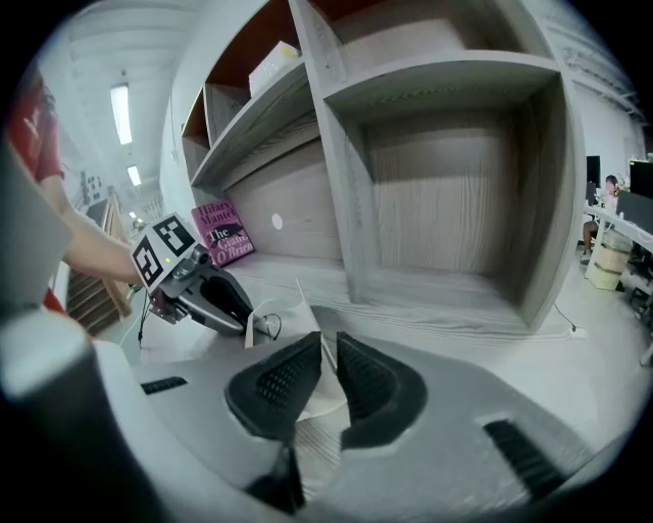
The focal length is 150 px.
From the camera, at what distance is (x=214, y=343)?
19.4 centimetres

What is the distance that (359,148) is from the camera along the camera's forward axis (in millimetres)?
204

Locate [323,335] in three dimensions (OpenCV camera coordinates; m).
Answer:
(-0.005, 0.099, 0.182)

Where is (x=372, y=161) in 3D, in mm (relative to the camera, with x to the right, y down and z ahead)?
(81, -172, 245)

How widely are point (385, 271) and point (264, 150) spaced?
418mm

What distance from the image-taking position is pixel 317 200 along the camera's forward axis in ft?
1.130

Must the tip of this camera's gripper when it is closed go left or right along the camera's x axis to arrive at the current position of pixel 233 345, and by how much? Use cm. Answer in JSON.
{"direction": "left", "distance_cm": 13.1}

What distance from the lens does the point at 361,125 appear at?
8.12 inches

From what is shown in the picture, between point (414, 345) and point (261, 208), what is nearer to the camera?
point (414, 345)

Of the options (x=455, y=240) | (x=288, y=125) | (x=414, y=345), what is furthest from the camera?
(x=288, y=125)

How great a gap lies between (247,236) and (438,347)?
26.50 inches

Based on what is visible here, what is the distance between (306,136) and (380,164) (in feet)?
0.545

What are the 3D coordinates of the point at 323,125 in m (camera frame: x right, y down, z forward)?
(-0.004, -0.145, 0.138)

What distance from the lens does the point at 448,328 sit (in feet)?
0.476

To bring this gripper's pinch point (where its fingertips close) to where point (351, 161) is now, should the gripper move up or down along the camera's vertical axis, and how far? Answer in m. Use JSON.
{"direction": "up", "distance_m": 0.179}

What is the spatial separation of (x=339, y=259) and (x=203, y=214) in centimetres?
53.1

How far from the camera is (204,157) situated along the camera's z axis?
457 mm

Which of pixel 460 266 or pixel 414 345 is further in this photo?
pixel 460 266

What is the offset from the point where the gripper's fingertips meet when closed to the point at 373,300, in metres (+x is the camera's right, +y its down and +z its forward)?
(0.077, 0.013, 0.116)

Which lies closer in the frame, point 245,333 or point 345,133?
point 345,133

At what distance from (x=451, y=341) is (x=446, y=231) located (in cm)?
18.2

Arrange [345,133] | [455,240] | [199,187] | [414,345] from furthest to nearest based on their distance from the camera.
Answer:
[199,187], [455,240], [345,133], [414,345]

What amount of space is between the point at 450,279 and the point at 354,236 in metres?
0.187

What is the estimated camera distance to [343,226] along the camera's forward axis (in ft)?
0.600

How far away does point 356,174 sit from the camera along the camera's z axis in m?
0.199

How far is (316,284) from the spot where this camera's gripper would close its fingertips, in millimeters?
193

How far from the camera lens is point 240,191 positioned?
1.640 feet
